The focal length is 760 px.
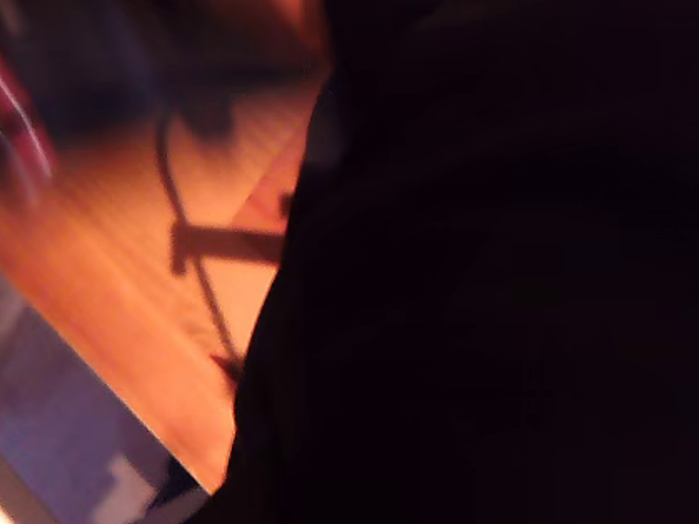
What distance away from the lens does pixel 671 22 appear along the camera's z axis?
0.213 meters

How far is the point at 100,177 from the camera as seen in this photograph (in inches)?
11.80

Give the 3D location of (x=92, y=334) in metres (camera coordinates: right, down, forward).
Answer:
(-0.106, 0.030, 0.307)

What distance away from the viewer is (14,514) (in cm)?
32.7

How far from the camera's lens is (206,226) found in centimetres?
28.4

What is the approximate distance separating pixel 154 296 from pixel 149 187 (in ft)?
0.140

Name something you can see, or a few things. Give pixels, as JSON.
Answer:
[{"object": "shorts", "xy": [549, 297]}]

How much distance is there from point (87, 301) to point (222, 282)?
0.213ft

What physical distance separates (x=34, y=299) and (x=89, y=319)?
3.0 centimetres

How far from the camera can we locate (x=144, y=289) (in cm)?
29.7

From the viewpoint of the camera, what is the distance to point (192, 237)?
0.941 ft

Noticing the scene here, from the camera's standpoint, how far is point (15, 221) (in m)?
0.318

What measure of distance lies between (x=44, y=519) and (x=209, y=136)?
0.190 m

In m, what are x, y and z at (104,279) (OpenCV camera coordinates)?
(-0.100, 0.007, 0.303)

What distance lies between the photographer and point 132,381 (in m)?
0.301
